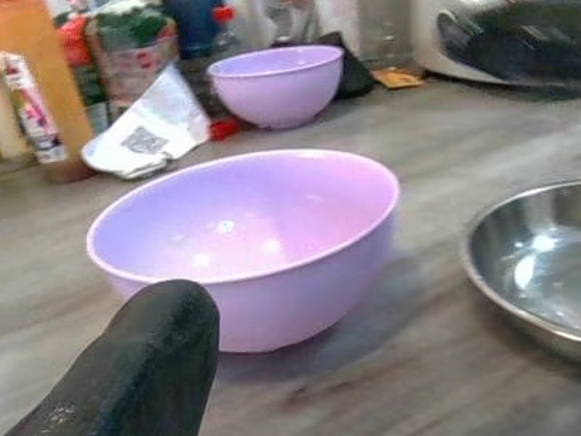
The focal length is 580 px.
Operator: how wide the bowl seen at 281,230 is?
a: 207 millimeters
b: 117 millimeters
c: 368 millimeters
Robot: b
